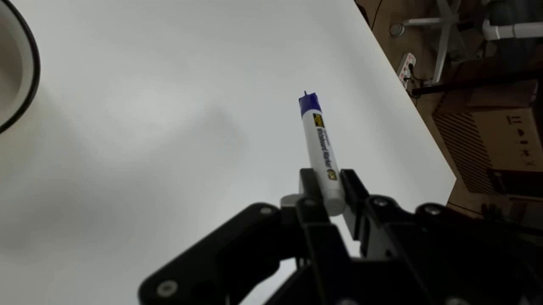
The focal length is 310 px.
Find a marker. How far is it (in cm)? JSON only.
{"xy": [321, 148], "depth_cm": 17.5}
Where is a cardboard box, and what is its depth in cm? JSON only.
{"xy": [505, 148], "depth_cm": 181.9}
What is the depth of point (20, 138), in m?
0.231
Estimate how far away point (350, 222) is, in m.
0.145
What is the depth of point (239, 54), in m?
0.336
